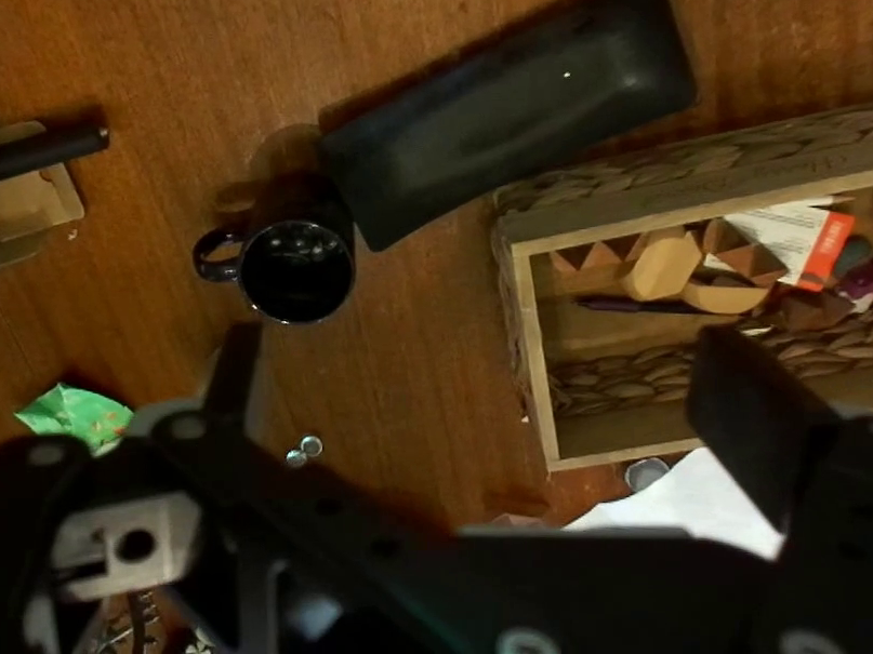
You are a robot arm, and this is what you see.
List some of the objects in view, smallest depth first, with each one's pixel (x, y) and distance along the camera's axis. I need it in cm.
1. orange and white packet: [808, 240]; 58.2 cm
2. black mug: [292, 258]; 59.5 cm
3. white paper: [698, 497]; 72.0 cm

